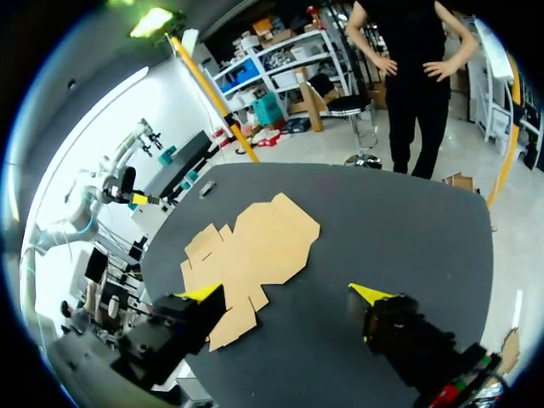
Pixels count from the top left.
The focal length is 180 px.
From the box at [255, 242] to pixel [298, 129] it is 241 cm.
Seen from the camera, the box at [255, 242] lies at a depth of 44 cm.
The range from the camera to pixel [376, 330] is 6 cm.
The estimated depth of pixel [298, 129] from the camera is 240 cm.
